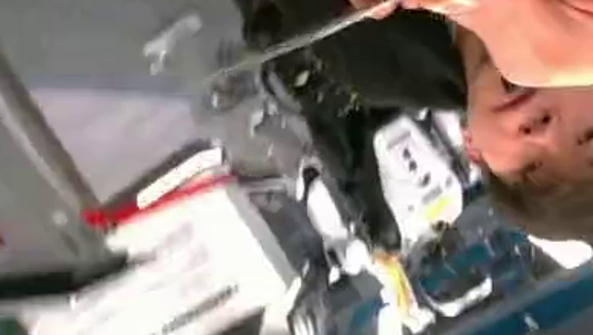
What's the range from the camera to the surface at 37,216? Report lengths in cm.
About 131.8 centimetres.
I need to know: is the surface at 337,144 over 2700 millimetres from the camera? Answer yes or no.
No.
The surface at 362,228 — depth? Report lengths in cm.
About 207.8 centimetres.
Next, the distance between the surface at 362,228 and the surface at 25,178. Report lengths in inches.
About 42.0 inches.
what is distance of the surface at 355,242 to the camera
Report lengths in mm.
About 2007 millimetres.
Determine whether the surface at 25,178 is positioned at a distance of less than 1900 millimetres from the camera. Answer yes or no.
Yes.
